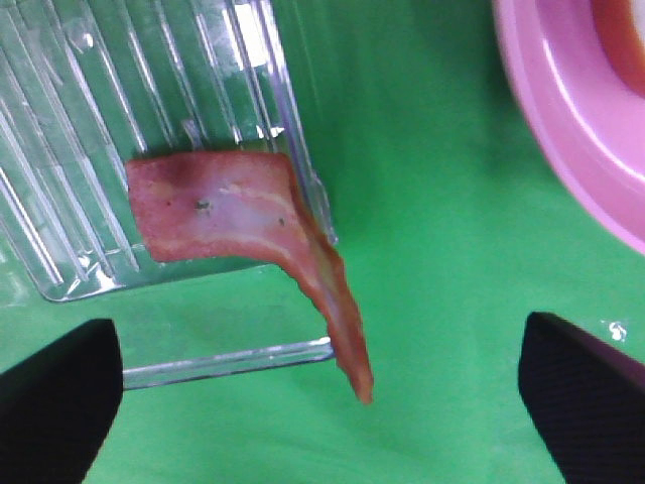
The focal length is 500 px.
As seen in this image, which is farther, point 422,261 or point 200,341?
point 200,341

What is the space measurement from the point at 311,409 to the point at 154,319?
0.269 feet

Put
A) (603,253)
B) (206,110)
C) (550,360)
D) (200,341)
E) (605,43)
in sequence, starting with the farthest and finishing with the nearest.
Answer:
(200,341), (603,253), (206,110), (605,43), (550,360)

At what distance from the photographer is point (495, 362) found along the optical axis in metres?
0.213

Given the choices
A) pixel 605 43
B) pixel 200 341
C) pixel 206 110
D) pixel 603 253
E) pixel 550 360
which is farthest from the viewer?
pixel 200 341

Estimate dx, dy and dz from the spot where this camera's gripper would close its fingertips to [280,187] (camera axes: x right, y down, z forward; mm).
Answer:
(-13, -43, 43)

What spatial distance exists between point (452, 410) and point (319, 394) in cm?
6.0

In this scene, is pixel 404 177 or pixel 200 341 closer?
pixel 404 177

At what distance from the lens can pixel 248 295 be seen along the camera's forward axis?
0.201 metres

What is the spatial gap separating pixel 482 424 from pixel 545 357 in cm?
13.7

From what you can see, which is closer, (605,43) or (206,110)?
(605,43)

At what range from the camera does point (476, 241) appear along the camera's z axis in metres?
0.187

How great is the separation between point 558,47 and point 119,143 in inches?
5.64

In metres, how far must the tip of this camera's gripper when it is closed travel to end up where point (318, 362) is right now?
0.100

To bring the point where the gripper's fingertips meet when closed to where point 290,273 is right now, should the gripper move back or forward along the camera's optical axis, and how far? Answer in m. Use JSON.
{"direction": "forward", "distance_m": 0.053}

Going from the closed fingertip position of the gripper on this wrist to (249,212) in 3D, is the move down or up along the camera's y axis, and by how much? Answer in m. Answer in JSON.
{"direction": "up", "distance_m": 0.034}

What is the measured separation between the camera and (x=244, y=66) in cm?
16.0

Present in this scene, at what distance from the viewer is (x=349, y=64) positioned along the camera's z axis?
0.522 feet

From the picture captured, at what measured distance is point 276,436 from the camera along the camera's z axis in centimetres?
23.6

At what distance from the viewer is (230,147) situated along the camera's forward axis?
172 millimetres

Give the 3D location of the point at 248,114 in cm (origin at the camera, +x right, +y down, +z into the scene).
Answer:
(-2.4, -3.5, 16.7)

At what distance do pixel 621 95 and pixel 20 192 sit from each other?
204 millimetres

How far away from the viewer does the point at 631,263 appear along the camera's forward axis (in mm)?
189

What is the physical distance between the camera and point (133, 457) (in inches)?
9.69

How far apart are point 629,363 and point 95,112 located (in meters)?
0.165

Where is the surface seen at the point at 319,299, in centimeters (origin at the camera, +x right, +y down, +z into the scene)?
(0.0, 2.4, 14.9)

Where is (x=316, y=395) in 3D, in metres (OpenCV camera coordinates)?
(-0.002, 0.079, 0.224)
